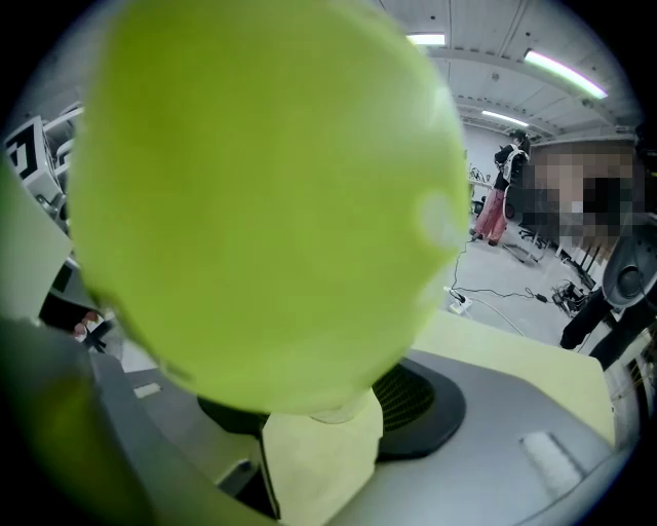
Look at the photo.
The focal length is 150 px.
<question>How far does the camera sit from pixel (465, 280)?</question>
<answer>39.3 inches</answer>
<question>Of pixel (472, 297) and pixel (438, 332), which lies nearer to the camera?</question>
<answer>Pixel (438, 332)</answer>
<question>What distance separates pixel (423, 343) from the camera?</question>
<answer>10.1 inches</answer>
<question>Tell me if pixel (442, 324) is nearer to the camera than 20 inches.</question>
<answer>Yes</answer>
